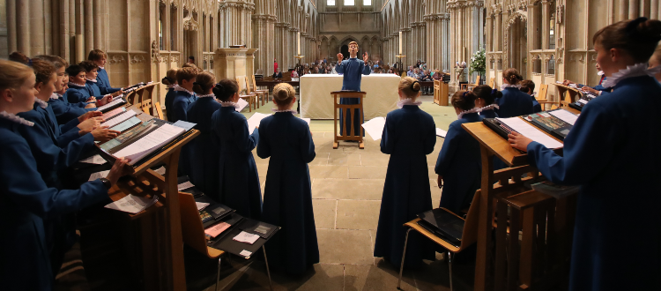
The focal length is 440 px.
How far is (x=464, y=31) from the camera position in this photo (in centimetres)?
1652

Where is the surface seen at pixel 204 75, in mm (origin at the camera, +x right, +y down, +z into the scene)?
(-1056, -589, 3732)

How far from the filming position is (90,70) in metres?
4.83

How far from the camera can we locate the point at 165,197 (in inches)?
90.0

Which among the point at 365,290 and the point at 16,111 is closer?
the point at 16,111

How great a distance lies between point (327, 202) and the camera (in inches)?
194

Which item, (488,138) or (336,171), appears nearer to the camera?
(488,138)

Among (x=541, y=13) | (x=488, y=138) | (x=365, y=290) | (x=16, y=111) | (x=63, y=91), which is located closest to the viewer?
(x=16, y=111)

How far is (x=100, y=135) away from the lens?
230cm

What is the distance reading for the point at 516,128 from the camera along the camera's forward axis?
222 centimetres

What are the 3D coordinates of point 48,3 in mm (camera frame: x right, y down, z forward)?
(-4074, -2053, 6402)

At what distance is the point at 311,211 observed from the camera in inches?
126

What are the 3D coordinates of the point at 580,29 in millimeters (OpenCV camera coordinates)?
(4793, -2223, 8516)

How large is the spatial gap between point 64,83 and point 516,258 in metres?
3.56

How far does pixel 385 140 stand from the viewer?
10.5 ft

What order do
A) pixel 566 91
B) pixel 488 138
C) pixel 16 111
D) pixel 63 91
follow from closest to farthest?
pixel 16 111 < pixel 488 138 < pixel 63 91 < pixel 566 91

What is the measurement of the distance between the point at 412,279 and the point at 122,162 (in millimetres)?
2073

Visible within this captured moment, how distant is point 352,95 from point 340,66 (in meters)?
0.68

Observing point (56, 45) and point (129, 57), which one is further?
point (129, 57)

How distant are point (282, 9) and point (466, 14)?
12985 millimetres

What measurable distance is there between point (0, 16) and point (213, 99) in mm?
5578

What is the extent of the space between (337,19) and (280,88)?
41.0 meters

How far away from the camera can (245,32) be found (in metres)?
16.9
